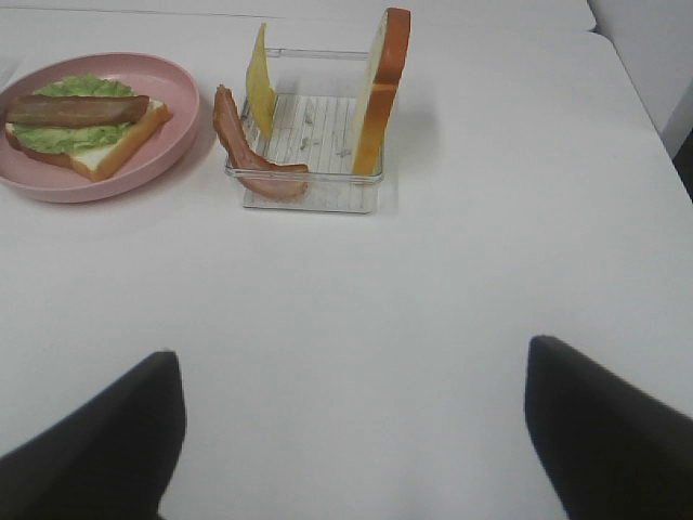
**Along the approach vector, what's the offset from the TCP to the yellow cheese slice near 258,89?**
About 0.440 m along the axis.

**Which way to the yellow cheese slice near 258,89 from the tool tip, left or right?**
Confirmed: left.

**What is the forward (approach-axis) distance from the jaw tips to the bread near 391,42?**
About 0.350 m, forward only.

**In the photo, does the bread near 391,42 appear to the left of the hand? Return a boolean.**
false

